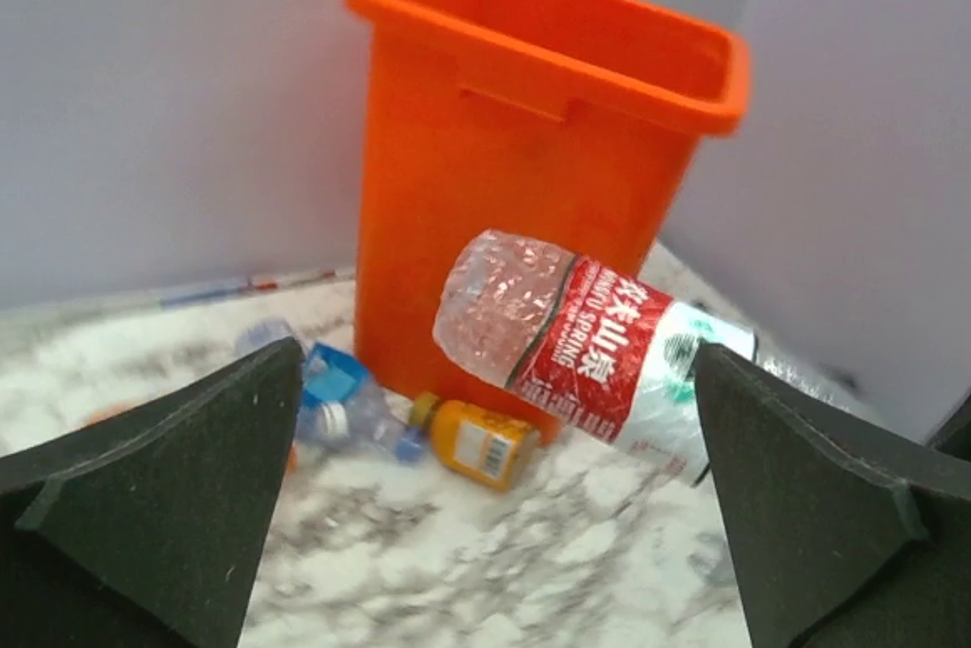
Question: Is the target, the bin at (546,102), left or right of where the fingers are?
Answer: Right for the bin at (546,102).

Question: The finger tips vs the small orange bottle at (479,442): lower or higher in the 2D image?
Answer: In the 2D image, the finger tips appear higher than the small orange bottle at (479,442).

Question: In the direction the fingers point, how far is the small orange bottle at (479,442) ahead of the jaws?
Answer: Still 175 millimetres.

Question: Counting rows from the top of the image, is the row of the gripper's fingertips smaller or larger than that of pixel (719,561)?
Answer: The row number is smaller for the gripper's fingertips.

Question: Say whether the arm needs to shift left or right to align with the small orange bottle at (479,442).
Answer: I'm going with left.

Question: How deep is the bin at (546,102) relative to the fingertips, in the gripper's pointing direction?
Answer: Around 295 millimetres forward.

